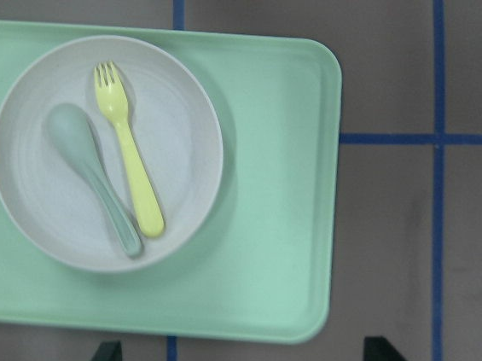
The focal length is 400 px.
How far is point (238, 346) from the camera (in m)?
0.36
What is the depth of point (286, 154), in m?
0.36
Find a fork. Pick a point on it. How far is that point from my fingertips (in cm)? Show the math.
Where the fingertips would meet: pixel (240, 348), depth ~ 16.0 cm
Fork: pixel (111, 97), depth ~ 35.1 cm
Ahead = object depth - fingertip depth = 35.1 - 16.0 = 19.1 cm
Right of the fingertips ~ -10.0 cm
Down from the fingertips ~ -15.4 cm
Distance = sqrt(ahead**2 + right**2 + down**2) = sqrt(19.1**2 + (-10.0)**2 + (-15.4)**2) = 26.5 cm
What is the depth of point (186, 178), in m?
0.36
